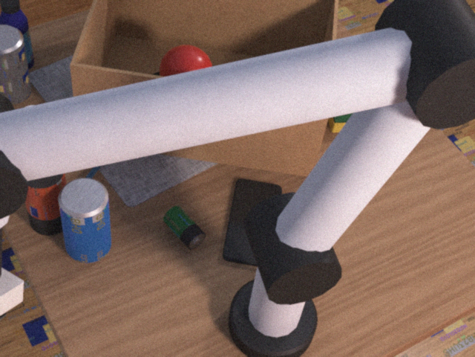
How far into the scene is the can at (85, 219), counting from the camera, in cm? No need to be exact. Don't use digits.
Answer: One hundred three centimetres.
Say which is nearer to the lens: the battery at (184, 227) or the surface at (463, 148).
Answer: The battery at (184, 227).
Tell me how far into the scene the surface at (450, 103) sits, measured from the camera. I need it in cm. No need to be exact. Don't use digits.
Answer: Seventy centimetres.
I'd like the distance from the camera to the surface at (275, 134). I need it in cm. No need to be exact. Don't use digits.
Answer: One hundred nineteen centimetres.
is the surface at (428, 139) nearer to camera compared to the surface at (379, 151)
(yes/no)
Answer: No.
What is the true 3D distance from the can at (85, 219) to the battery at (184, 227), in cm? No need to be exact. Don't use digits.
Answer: Sixteen centimetres.
